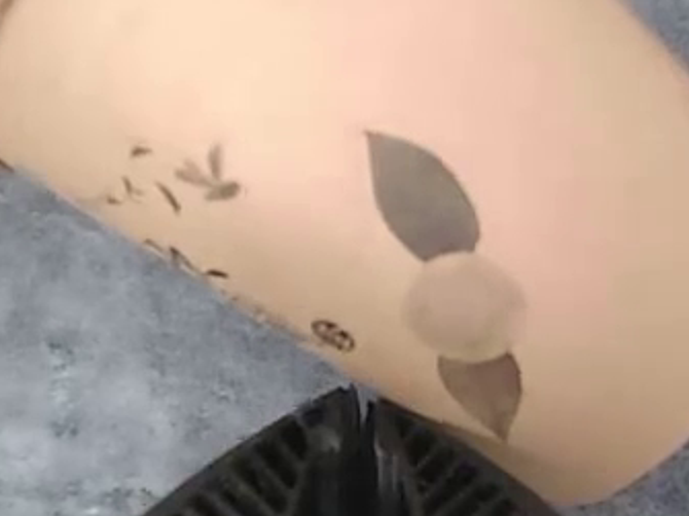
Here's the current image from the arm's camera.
Let me know the depth of point (500, 426). Tell me briefly.
4.7 in from the camera.
camera to the smooth tan paper cup located at (371, 132) distance pls
Tell me briefly.
4.1 in, roughly.
Estimate the camera's range to point (332, 179). Answer in a sentence.
Its depth is about 4.2 in.
From where this photo was taken, how far away is point (683, 358)? Tell me briefly.
About 4.4 in.
What's the camera's distance to point (420, 338)? Answer in a sentence.
It's roughly 4.5 in from the lens.
